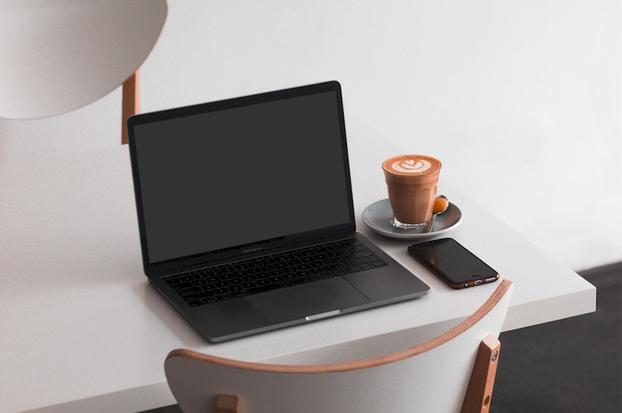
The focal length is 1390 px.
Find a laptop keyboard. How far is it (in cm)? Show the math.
Position in the image: (274, 272)
Edges: (174, 289), (376, 255)
Apparent size = sqrt((376 - 174)**2 + (289 - 255)**2) = 205 px
True size ~ 26.3 cm
Distance from the camera = focal length * true size / apparent size = 1390 * 26.3 / 205 = 178.3 cm
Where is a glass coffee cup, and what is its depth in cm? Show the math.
Position in the image: (412, 190)
Edges: (410, 155), (415, 231)
Apparent size = sqrt((415 - 410)**2 + (231 - 155)**2) = 76 px
True size ~ 10.3 cm
Distance from the camera = focal length * true size / apparent size = 1390 * 10.3 / 76 = 188.4 cm
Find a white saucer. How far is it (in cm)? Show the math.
Position in the image: (386, 228)
Edges: (363, 219), (459, 224)
Apparent size = sqrt((459 - 363)**2 + (224 - 219)**2) = 96 px
True size ~ 13.3 cm
Distance from the camera = focal length * true size / apparent size = 1390 * 13.3 / 96 = 192.6 cm
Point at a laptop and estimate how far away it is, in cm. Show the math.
Position in the image: (256, 215)
Edges: (139, 114), (368, 308)
Apparent size = sqrt((368 - 139)**2 + (308 - 114)**2) = 300 px
True size ~ 39.1 cm
Distance from the camera = focal length * true size / apparent size = 1390 * 39.1 / 300 = 181.2 cm
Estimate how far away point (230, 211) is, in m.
1.832
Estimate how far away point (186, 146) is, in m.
1.805
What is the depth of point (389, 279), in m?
1.760
